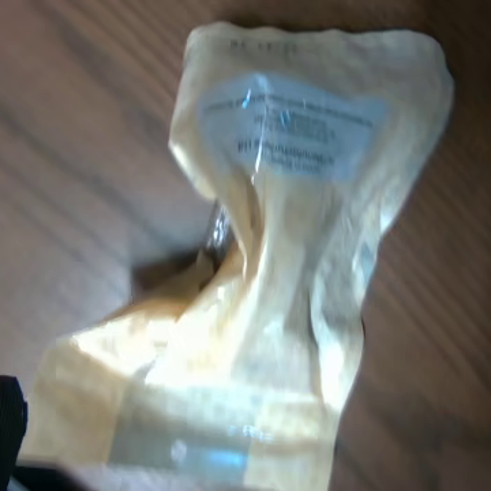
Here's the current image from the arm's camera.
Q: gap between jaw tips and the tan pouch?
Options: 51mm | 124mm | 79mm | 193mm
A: 124mm
